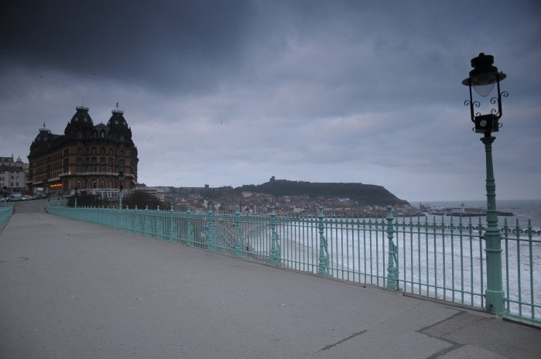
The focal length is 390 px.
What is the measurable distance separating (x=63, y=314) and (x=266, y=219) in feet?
18.0

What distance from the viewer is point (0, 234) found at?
21.0m

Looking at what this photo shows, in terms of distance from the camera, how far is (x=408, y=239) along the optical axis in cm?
4316

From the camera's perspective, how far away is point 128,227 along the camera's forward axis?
75.1 feet

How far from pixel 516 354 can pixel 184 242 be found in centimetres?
1313

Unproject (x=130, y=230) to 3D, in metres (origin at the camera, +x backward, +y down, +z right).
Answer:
(-22.38, 2.99, -8.10)

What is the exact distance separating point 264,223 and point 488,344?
660cm

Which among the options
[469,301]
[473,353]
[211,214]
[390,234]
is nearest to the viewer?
[473,353]

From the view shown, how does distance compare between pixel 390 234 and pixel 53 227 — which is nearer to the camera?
pixel 390 234

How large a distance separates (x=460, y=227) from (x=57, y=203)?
3224 inches

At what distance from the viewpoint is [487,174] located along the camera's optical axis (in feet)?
20.1

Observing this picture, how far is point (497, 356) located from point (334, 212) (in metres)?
6.12

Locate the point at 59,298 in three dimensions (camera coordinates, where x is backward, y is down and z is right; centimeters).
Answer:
(-695, 214, -378)

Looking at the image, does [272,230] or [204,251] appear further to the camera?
[204,251]

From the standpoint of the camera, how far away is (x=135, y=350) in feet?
14.9

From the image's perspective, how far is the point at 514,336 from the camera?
4861mm

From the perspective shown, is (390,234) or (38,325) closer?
(38,325)

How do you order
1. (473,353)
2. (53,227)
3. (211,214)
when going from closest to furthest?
(473,353) < (211,214) < (53,227)

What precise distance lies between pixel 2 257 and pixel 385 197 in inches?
776

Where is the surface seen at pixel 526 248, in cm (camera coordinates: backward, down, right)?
(-3674, 660, 2437)

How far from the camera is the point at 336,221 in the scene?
27.9 ft

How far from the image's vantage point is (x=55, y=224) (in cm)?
2980

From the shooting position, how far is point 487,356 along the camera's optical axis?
4.29 meters
